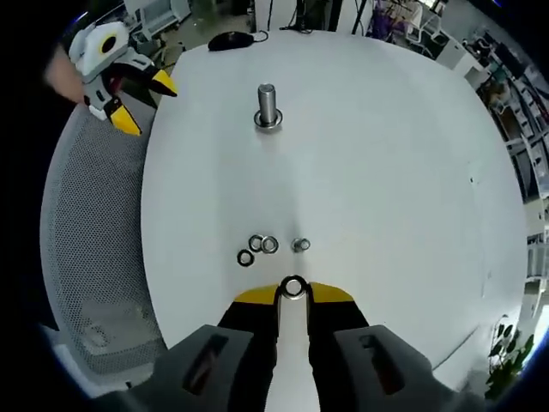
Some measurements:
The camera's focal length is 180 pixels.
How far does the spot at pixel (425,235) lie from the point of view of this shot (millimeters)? Roughly 198 millimeters.
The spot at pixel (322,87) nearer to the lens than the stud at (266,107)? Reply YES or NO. NO.
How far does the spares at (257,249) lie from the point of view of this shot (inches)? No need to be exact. It's roughly 8 inches from the lens.
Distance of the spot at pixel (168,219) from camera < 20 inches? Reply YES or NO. YES.
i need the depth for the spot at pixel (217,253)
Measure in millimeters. About 189 millimeters from the camera.
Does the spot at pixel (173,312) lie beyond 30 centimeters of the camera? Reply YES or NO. NO.
